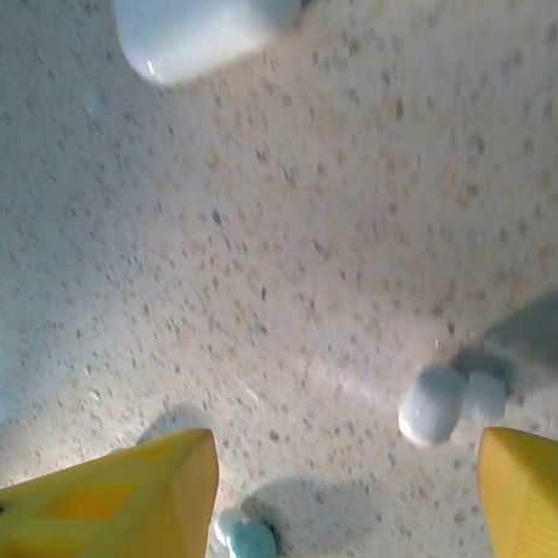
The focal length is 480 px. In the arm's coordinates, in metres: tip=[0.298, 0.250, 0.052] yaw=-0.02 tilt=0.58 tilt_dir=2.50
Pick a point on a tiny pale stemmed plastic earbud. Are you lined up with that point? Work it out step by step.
Tiny pale stemmed plastic earbud: at (441, 403)
Where the gripper would land: (407, 395)
Gap right in the image ~ 0.009 m
Gap up in the image ~ -0.001 m
Image right, in the arm's axes = (cos(yaw), sin(yaw)) = (cos(-0.02), sin(-0.02)) = (1.000, -0.020)
Image up, in the arm's axes = (-sin(yaw), cos(yaw)) = (0.020, 1.000)
Move = gap right * image right + gap up * image up = 0.009 * (1.000, -0.020) + (-0.001) * (0.020, 1.000) = (0.009, -0.001) m
New position = tip + move = (0.298, 0.250) + (0.009, -0.001) = (0.307, 0.249) m
Distance to move = sqrt(0.009**2 + (-0.001)**2) = 0.009 m
Lined up (within 0.02 m)? 0.009 < 0.02, so yes
